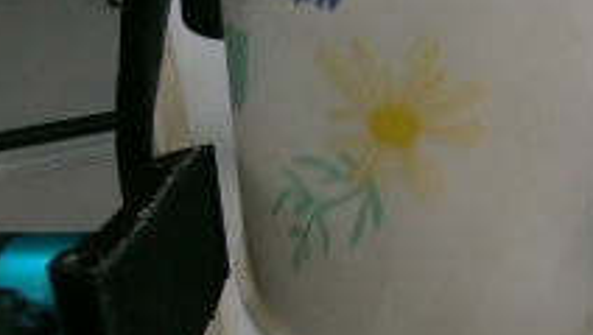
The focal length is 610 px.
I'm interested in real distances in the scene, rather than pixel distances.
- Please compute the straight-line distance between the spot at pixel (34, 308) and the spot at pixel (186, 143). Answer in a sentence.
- From the spot at pixel (34, 308) to the spot at pixel (186, 143) it is 24.8 cm.
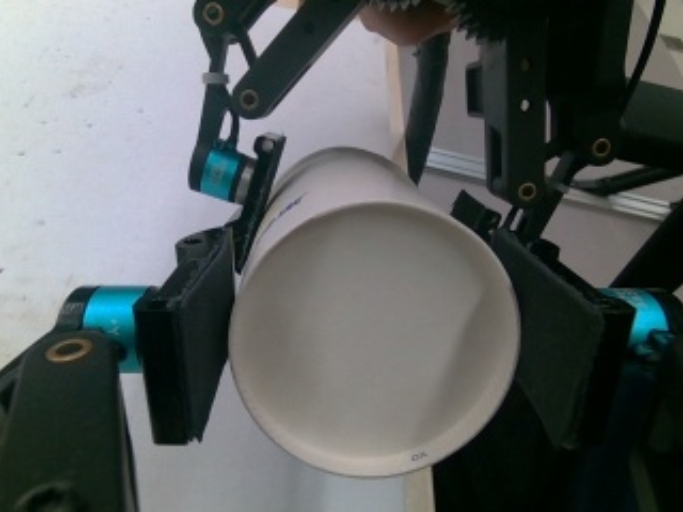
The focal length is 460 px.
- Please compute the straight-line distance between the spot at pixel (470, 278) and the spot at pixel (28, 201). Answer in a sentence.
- From the spot at pixel (470, 278) to the spot at pixel (28, 201) it is 25.2 cm.
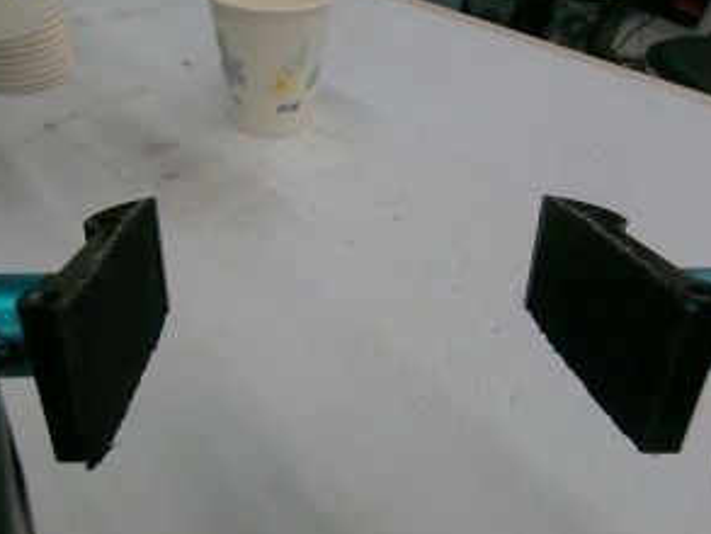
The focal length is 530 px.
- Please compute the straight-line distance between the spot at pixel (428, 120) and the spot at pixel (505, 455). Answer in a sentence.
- From the spot at pixel (428, 120) to the spot at pixel (505, 455) it is 23.4 cm.
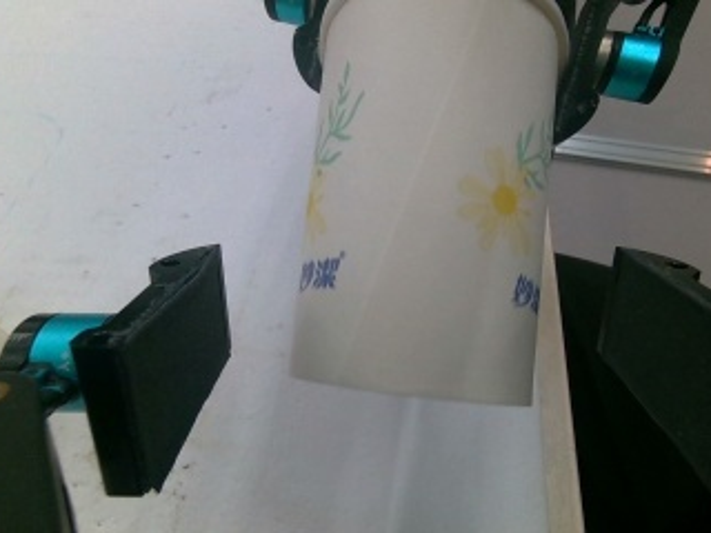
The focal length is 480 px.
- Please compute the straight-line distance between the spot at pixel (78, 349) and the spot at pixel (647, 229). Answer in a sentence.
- From the spot at pixel (78, 349) to the spot at pixel (647, 229) it is 109.5 cm.
